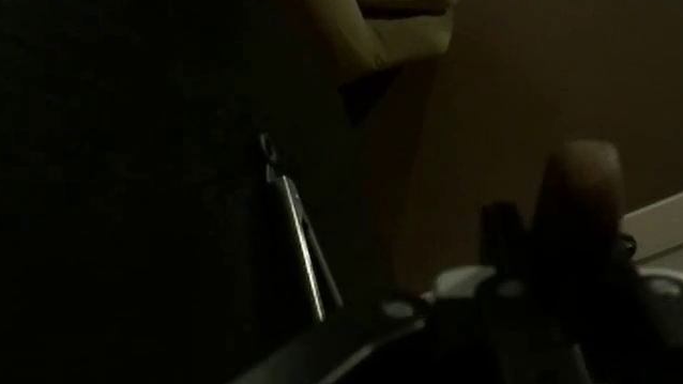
Does the gap between the lens and pixel x=506, y=167 exceed 4 m? Answer yes or no. -> no
Tell me the distance between pixel x=612, y=85 and pixel x=624, y=82. -> 0.03 m
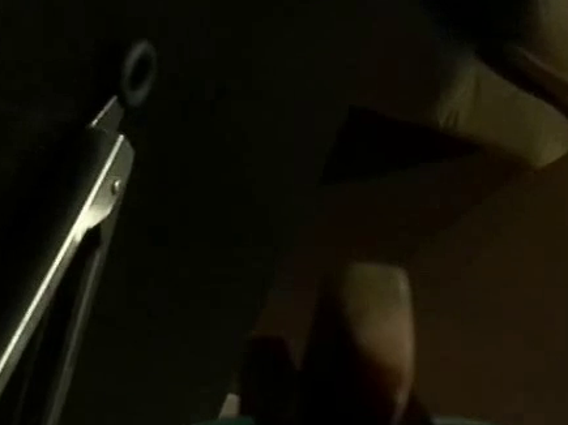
Does the gap between the lens and pixel x=30, y=72 exceed 0.41 m? Answer yes or no. -> no
Tell me the distance between pixel x=114, y=273 and pixel x=30, y=72. -> 0.10 m
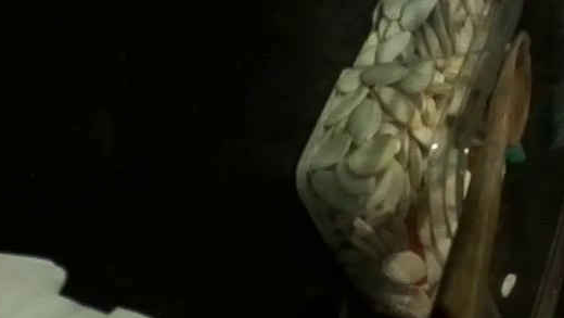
Does the gap between the lens and pixel x=256, y=58 exceed 0.52 m? Answer yes or no. -> no
Tell me the distance between pixel x=497, y=4 and pixel x=310, y=7. -> 0.07 m
